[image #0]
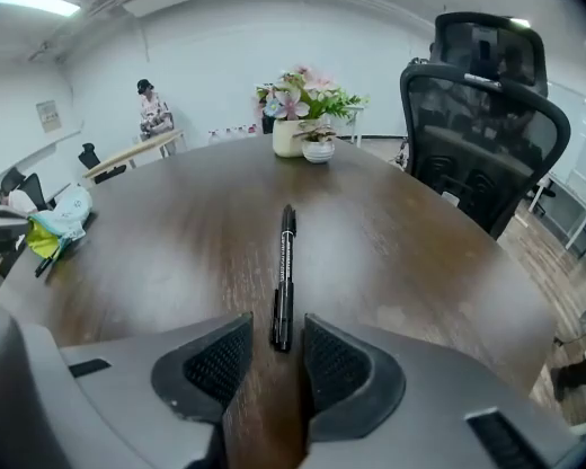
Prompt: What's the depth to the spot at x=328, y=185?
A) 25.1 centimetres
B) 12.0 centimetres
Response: A

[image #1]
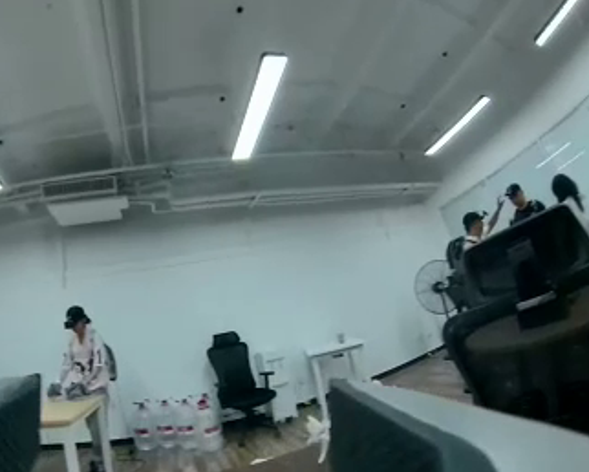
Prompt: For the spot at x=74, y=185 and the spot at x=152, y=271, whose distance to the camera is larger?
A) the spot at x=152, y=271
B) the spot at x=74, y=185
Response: A

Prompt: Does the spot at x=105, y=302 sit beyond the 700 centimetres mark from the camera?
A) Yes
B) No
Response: B

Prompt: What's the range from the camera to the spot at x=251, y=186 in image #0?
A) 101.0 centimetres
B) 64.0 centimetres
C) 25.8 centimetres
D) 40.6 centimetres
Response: C

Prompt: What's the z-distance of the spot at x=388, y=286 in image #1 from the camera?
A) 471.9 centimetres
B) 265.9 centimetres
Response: A

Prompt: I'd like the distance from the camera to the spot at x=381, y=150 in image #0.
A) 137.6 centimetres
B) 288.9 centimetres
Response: B

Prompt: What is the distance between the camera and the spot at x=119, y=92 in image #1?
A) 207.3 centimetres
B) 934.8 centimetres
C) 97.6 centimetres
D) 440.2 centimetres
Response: A

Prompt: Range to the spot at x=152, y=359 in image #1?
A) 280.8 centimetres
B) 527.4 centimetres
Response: A

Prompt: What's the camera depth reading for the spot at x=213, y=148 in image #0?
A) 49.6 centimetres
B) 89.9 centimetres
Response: A

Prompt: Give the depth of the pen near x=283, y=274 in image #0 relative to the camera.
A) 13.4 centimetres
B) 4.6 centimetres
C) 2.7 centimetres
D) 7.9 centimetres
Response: A

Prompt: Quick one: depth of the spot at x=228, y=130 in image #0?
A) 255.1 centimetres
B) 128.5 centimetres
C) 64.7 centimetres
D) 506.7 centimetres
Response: A

